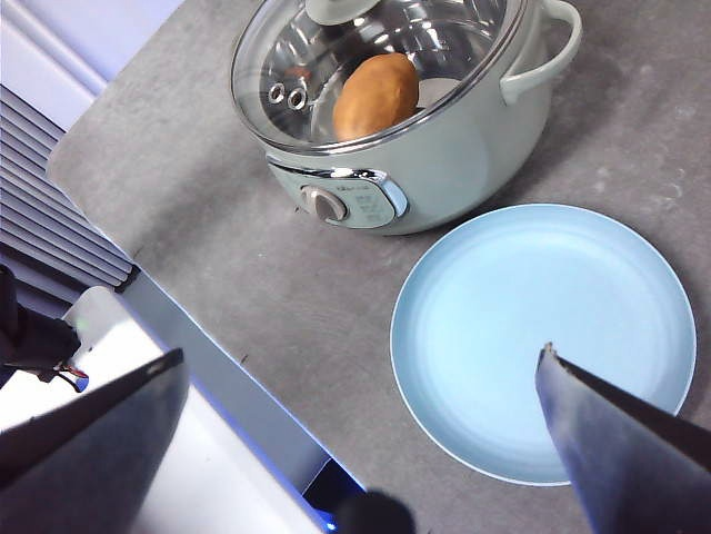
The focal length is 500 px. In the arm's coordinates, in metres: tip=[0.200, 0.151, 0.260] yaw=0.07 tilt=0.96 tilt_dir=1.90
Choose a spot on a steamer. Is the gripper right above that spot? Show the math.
Steamer: at (444, 146)
Where the gripper would land: (490, 488)
Error right in the image ≈ 0.009 m (measured parallel to the ground, though from here the point appears left of the landing spot)
Error up in the image ≈ 0.199 m
Image right, in the arm's axes = (cos(yaw), sin(yaw)) = (cos(0.07), sin(0.07)) = (0.998, 0.070)
Image up, in the arm's axes = (-sin(yaw), cos(yaw)) = (-0.070, 0.998)
Move = error right × image right + error up × image up = 0.009 × (0.998, 0.070) + 0.199 × (-0.070, 0.998) = (-0.005, 0.199) m
Target = tip + move = (0.200, 0.151) + (-0.005, 0.199) = (0.195, 0.350) m
Distance to move = √((-0.005)² + 0.199²) = 0.199 m
Lined up (within 0.02 m)? 0.199 ≥ 0.02, so no
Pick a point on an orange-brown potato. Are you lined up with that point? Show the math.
Orange-brown potato: at (377, 97)
Where the gripper would land: (490, 488)
Error right in the image ≈ -0.040 m
Error up in the image ≈ 0.269 m
Image right, in the arm's axes = (cos(yaw), sin(yaw)) = (cos(0.07), sin(0.07)) = (0.998, 0.070)
Image up, in the arm's axes = (-sin(yaw), cos(yaw)) = (-0.070, 0.998)
Move = error right × image right + error up × image up = -0.040 × (0.998, 0.070) + 0.269 × (-0.070, 0.998) = (-0.059, 0.266) m
Target = tip + move = (0.200, 0.151) + (-0.059, 0.266) = (0.141, 0.417) m
Distance to move = √((-0.059)² + 0.266²) = 0.272 m
Lined up (within 0.02 m)? 0.272 ≥ 0.02, so no
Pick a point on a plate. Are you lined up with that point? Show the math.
Plate: at (533, 323)
Where the gripper would land: (490, 488)
Error right in the image ≈ 0.047 m
Error up in the image ≈ 0.108 m
Image right, in the arm's axes = (cos(yaw), sin(yaw)) = (cos(0.07), sin(0.07)) = (0.998, 0.070)
Image up, in the arm's axes = (-sin(yaw), cos(yaw)) = (-0.070, 0.998)
Move = error right × image right + error up × image up = 0.047 × (0.998, 0.070) + 0.108 × (-0.070, 0.998) = (0.039, 0.111) m
Target = tip + move = (0.200, 0.151) + (0.039, 0.111) = (0.239, 0.262) m
Distance to move = √(0.039² + 0.111²) = 0.118 m
Lined up (within 0.02 m)? 0.118 ≥ 0.02, so no
